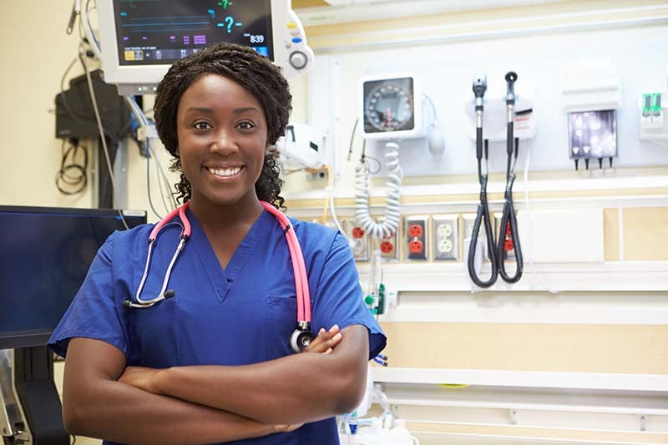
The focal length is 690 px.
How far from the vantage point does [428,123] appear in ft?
7.50

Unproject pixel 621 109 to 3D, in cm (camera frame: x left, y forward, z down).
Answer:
(-90, 216, -35)

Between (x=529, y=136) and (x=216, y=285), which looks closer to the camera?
(x=216, y=285)

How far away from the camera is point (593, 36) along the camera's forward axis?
2230mm

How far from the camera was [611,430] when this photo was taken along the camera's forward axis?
2.07 meters

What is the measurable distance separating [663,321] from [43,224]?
1787 mm

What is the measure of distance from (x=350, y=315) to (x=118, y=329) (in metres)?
0.39

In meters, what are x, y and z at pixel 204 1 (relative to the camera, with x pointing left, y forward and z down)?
(0.36, 1.91, -0.61)

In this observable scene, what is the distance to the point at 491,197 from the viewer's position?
86.0 inches

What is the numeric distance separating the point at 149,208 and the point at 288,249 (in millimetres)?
1460

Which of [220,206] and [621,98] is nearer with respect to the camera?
[220,206]

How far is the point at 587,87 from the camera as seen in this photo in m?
2.11

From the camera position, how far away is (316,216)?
2361mm

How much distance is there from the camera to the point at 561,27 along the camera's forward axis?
7.34 ft

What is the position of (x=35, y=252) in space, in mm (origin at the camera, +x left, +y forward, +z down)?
(815, 1889, 82)

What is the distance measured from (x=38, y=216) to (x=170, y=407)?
105 centimetres

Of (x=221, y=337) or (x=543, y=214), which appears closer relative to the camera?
(x=221, y=337)

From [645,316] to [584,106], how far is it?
658mm

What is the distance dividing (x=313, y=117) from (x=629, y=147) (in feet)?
3.44

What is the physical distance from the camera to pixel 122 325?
117 cm

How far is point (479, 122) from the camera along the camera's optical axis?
215 centimetres
